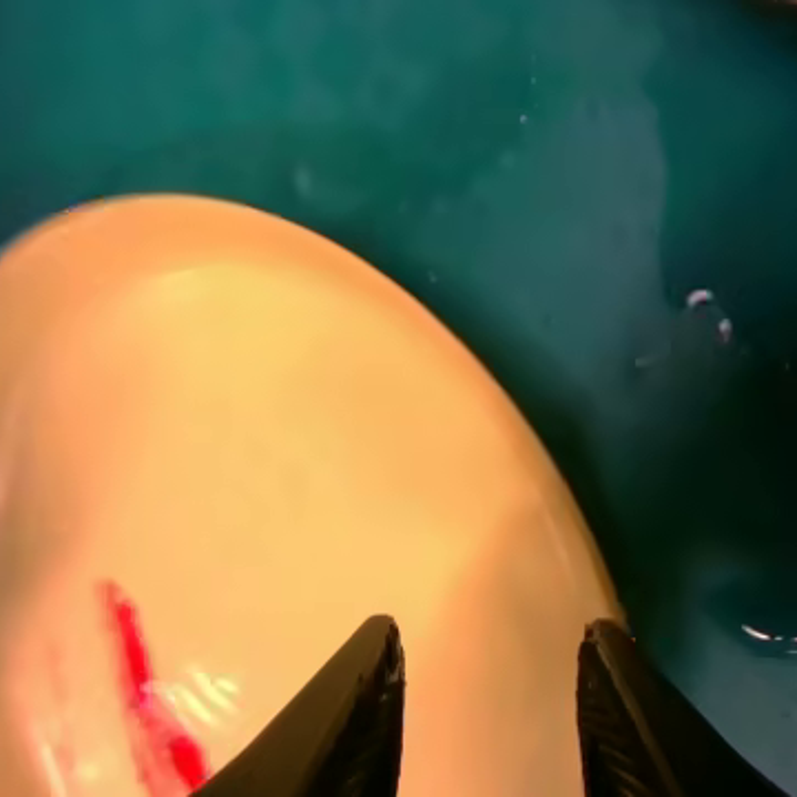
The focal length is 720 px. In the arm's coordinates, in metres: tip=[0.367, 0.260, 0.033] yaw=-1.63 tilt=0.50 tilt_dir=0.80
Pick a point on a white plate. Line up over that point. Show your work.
White plate: pixel (220, 452)
Spot straight below the gripper: (561, 574)
Gap right in the image ≈ -0.077 m
Gap up in the image ≈ 0.016 m
Image right, in the arm's axes = (cos(yaw), sin(yaw)) = (cos(-1.63), sin(-1.63)) = (-0.059, -0.998)
Image up, in the arm's axes = (-sin(yaw), cos(yaw)) = (0.998, -0.059)
Move = gap right × image right + gap up × image up = -0.077 × (-0.059, -0.998) + 0.016 × (0.998, -0.059) = (0.021, 0.076) m
Goal = tip + move = (0.367, 0.260) + (0.021, 0.076) = (0.388, 0.336) m
Distance to move = √(0.021² + 0.076²) = 0.079 m
Lined up before the move (within 0.02 m)? 0.079 ≥ 0.02, so no
